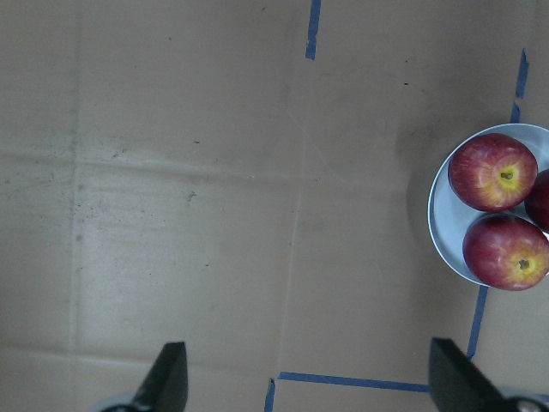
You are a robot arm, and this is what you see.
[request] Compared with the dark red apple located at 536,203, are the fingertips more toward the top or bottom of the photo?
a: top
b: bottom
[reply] b
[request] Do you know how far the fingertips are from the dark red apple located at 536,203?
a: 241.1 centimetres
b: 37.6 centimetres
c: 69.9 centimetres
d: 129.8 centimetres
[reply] b
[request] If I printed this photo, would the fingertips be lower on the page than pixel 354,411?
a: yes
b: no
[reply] b
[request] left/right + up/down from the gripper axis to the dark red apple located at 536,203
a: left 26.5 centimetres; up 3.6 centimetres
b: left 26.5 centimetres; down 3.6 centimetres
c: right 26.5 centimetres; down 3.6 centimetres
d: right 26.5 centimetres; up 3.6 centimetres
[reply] d
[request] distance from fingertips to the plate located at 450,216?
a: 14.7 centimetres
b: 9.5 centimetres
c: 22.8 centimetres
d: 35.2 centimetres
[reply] d
